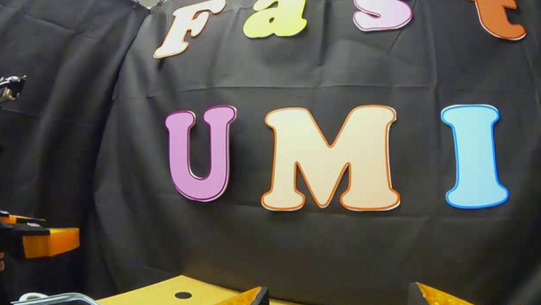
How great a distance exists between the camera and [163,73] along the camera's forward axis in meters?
0.999

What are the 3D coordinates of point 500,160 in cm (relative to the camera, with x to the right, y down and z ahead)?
(58.5, 1.7, 53.9)

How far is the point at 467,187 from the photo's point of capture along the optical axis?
1.860 ft

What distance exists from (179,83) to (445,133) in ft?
2.887

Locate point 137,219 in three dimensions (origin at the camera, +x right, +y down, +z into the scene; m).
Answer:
(-0.506, 0.264, 0.923)

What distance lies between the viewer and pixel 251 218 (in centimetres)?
75.5

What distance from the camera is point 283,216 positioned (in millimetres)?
721

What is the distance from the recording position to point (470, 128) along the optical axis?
1.921 ft

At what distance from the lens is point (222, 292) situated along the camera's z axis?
0.786 meters

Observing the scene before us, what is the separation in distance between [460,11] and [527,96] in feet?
1.260

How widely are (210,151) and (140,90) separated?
0.504m

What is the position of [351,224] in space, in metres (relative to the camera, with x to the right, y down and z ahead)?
(0.196, 0.204, 0.652)

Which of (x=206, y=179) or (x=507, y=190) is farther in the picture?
(x=206, y=179)

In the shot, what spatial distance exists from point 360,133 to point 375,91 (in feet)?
0.472

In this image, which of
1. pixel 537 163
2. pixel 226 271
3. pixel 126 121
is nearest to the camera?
pixel 537 163

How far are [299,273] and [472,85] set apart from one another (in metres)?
0.772

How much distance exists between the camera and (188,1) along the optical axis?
109.1 cm

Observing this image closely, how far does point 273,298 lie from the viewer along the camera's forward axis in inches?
28.81

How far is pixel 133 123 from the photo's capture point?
3.266ft

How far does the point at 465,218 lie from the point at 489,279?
0.228m

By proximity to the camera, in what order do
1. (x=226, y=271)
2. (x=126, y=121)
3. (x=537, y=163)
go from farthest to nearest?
(x=126, y=121)
(x=226, y=271)
(x=537, y=163)

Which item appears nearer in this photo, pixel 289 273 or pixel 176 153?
pixel 289 273

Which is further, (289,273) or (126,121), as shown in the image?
(126,121)
